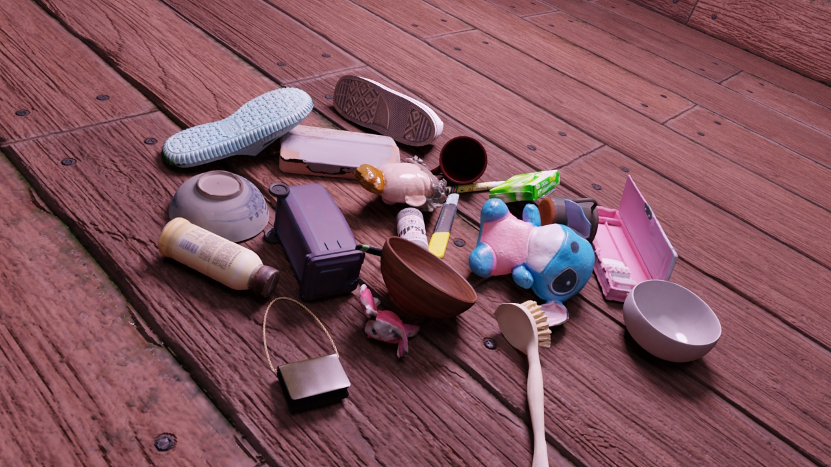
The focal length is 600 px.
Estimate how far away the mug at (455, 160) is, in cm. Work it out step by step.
Opposite edges: (474, 138), (451, 184)
Actual size ≈ 9.6 cm
Size in the image = sqrt((474 - 451)^2 + (184 - 138)^2) = 51 px
Distance = focal length * actual size / size in the image = 600 * 9.6 / 51 = 112.9 cm
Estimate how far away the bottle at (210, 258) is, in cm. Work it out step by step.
Opposite edges: (162, 230), (276, 285)
Actual size ≈ 16.9 cm
Size in the image = sqrt((276 - 162)^2 + (285 - 230)^2) = 127 px
Distance = focal length * actual size / size in the image = 600 * 16.9 / 127 = 79.8 cm
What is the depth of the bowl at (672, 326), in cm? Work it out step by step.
Opposite edges: (624, 320), (719, 321)
Actual size ≈ 14.1 cm
Size in the image = sqrt((719 - 624)^2 + (321 - 320)^2) = 95 px
Distance = focal length * actual size / size in the image = 600 * 14.1 / 95 = 89.1 cm
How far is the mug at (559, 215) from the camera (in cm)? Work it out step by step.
Opposite edges: (540, 217), (598, 217)
Actual size ≈ 9.9 cm
Size in the image = 598 - 540 = 58 px
Distance = focal length * actual size / size in the image = 600 * 9.9 / 58 = 102.4 cm
